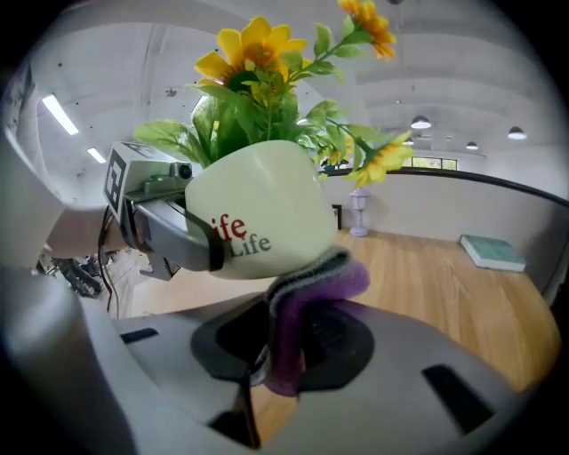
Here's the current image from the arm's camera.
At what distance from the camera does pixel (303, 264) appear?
I'd estimate 85 mm.
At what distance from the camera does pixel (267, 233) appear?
I'd estimate 63 mm.
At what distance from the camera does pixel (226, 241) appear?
I'd estimate 68 mm.
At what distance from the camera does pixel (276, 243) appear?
I'd estimate 63 mm.
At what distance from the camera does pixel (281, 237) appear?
I'd estimate 63 mm.
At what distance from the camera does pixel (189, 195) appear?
I'd estimate 74 mm.
